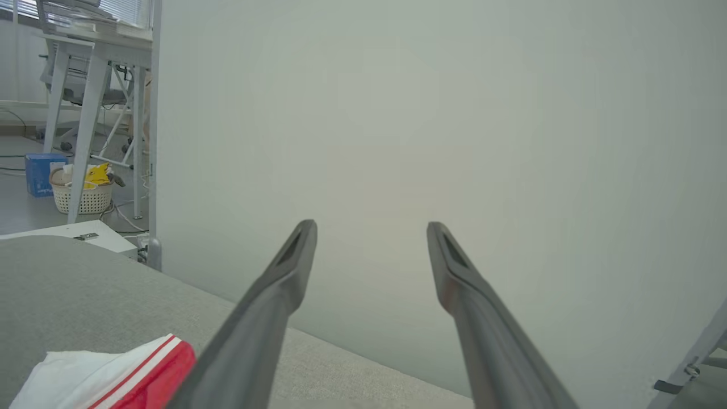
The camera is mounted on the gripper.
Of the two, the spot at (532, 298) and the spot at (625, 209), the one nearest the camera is the spot at (625, 209).
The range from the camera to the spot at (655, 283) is 42.2 centimeters.
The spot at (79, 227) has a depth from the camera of 86.3 centimeters.
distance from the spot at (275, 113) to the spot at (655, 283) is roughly 72.8 centimeters
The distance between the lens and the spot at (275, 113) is 56.7 centimeters.
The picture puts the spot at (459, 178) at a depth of 48.0 centimeters.
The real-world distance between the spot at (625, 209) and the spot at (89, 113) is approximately 150.2 centimeters.
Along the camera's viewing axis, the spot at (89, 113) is 94.3 centimeters out.
